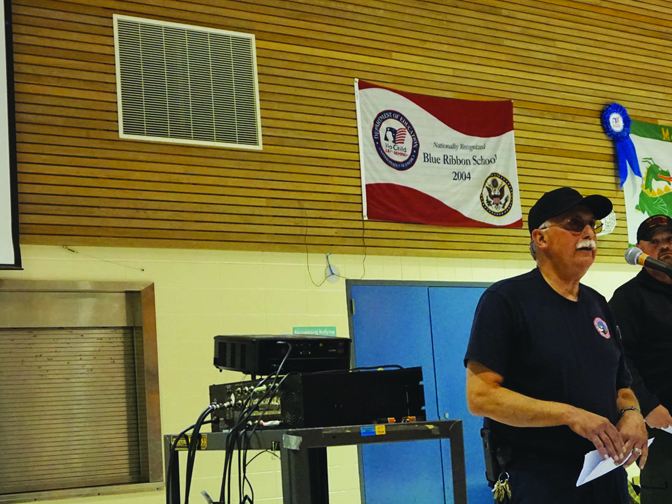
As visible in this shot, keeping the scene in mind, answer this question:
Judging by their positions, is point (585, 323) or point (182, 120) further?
point (182, 120)

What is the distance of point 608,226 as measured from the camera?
366 inches

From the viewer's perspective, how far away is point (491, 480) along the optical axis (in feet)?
9.18

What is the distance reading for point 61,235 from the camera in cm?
644

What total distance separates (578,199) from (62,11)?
4.85 metres

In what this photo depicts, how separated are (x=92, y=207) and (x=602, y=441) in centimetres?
479

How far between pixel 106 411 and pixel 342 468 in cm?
193

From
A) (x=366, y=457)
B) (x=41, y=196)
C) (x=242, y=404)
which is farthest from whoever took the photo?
(x=366, y=457)

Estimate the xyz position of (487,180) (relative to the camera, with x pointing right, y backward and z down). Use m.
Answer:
(1.32, -8.63, -0.63)

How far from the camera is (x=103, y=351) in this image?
6.59 metres

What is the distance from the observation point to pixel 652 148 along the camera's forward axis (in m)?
9.87

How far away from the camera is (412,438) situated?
2349mm

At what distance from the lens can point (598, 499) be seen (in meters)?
2.66

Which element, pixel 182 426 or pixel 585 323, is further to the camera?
pixel 182 426

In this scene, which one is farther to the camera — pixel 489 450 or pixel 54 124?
pixel 54 124

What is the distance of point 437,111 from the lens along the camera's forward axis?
8.38m

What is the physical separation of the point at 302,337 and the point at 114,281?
4.16m

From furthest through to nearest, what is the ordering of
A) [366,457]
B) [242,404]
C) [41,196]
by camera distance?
1. [366,457]
2. [41,196]
3. [242,404]

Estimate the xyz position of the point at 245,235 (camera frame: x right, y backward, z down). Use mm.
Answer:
(-688, -7260, -122)

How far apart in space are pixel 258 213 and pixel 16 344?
2116 mm

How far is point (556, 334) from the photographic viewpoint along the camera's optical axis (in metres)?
2.75

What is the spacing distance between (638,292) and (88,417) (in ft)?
12.8

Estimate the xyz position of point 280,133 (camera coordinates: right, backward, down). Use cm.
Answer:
(-44, -757, -93)
